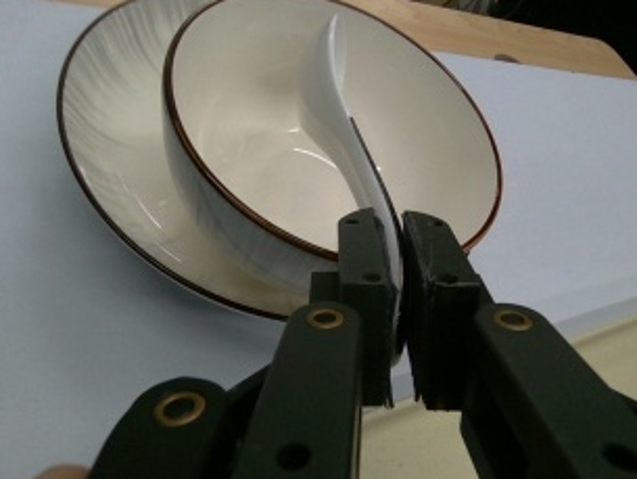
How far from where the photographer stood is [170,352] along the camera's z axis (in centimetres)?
16.0

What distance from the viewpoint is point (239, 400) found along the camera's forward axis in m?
0.067

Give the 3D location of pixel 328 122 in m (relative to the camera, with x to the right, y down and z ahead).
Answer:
(0.003, -0.036, 0.142)

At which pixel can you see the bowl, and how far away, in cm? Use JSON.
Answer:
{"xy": [247, 149], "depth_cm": 19.7}

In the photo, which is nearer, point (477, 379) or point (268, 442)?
point (268, 442)

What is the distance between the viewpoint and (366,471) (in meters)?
0.156

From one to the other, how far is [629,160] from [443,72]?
287mm

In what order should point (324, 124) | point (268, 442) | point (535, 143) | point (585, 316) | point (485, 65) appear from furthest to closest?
point (485, 65) > point (535, 143) > point (585, 316) > point (324, 124) > point (268, 442)

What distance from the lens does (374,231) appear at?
0.100 m

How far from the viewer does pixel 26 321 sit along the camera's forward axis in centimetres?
15.0

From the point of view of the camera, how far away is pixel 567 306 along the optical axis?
247 millimetres

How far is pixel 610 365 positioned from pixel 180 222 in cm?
22.4

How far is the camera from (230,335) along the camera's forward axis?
0.170 meters

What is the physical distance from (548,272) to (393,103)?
145 mm

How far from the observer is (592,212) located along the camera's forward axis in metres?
0.306

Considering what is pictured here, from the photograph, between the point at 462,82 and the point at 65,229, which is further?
the point at 462,82

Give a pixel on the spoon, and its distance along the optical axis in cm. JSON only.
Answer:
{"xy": [335, 122], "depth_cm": 13.8}

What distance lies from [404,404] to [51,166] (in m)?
0.164

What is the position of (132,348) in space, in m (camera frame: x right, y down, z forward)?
(-0.062, 0.037, 0.156)
